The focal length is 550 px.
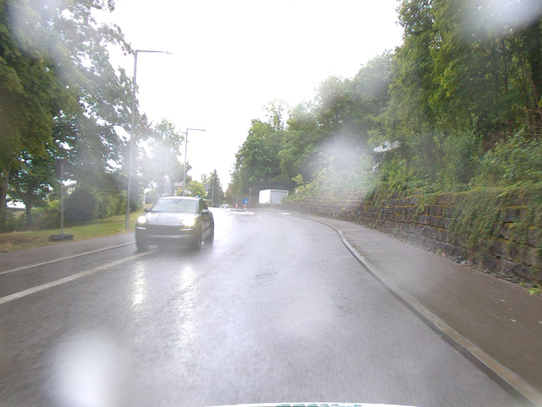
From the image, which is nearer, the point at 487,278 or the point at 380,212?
the point at 487,278

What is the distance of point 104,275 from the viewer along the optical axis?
11588 mm

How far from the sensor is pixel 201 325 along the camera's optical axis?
22.8ft

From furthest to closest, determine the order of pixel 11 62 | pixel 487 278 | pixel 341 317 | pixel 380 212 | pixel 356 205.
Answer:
pixel 356 205, pixel 380 212, pixel 11 62, pixel 487 278, pixel 341 317

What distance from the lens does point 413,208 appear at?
22.3 metres

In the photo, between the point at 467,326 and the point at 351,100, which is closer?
the point at 467,326

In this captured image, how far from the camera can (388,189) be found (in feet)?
107

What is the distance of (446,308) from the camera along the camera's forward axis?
785 centimetres

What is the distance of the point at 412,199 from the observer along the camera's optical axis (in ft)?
76.1

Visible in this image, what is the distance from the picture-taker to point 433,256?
1623 cm

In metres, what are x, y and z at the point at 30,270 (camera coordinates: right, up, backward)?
(-5.20, -1.38, -12.08)

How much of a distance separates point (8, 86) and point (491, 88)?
25011 millimetres

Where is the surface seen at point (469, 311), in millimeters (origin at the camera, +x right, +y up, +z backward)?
(2802, -1460, -7641)

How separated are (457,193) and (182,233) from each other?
8696 mm

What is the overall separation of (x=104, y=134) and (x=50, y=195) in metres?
4.95

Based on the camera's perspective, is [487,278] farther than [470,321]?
Yes

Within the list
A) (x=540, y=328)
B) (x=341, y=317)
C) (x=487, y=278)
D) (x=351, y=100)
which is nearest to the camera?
(x=540, y=328)

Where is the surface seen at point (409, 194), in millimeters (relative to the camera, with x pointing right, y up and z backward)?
(6249, 408, -24543)

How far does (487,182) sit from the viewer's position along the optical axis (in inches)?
572

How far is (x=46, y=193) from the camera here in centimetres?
3438

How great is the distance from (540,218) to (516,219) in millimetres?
1314

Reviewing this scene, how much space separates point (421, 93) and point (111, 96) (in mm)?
19564

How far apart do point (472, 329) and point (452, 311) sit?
0.87 metres
